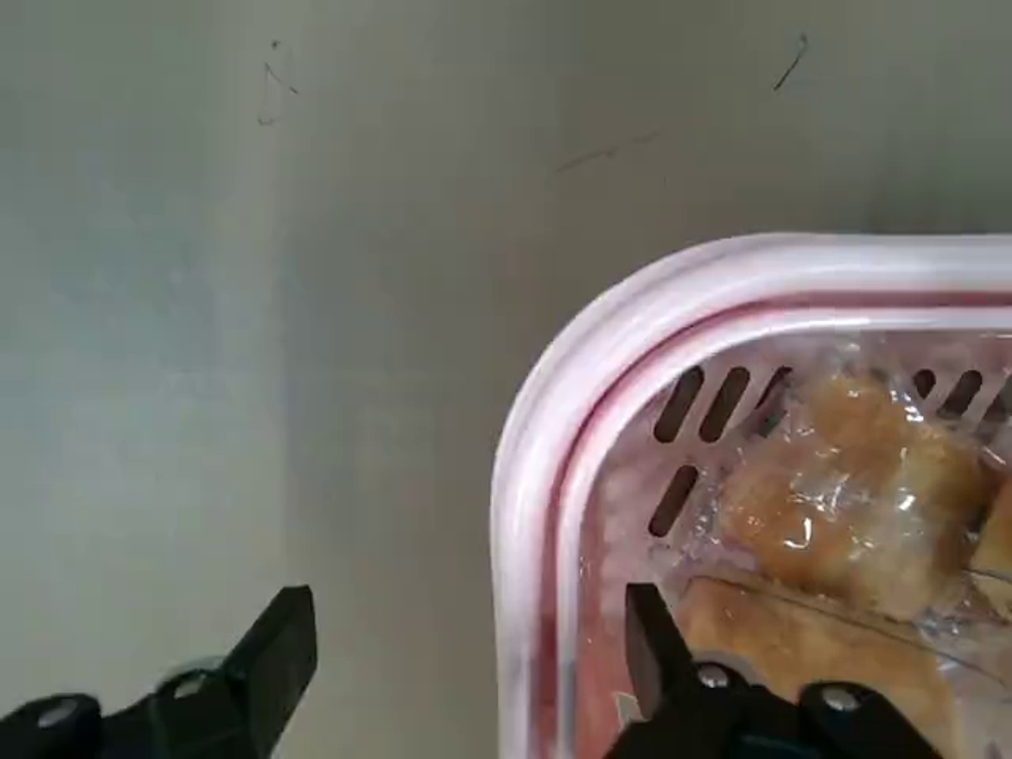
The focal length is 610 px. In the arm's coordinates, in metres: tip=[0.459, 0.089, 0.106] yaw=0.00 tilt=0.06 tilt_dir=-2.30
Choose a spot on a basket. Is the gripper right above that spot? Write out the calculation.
Basket: at (658, 367)
Where the gripper would land: (497, 475)
Gap right in the picture ≈ 0.045 m
Gap up in the picture ≈ 0.058 m
Picture right, in the arm's axes = (cos(yaw), sin(yaw)) = (cos(0.00), sin(0.00)) = (1.000, 0.000)
Picture up, in the arm's axes = (-sin(yaw), cos(yaw)) = (0.000, 1.000)
Move = gap right * picture right + gap up * picture up = 0.045 * (1.000, 0.000) + 0.058 * (0.000, 1.000) = (0.045, 0.058) m
New position = tip + move = (0.459, 0.089) + (0.045, 0.058) = (0.504, 0.147) m
Length of the move = sqrt(0.045^2 + 0.058^2) = 0.073 m
Lined up (within 0.02 m)? 0.073 >= 0.02, so no
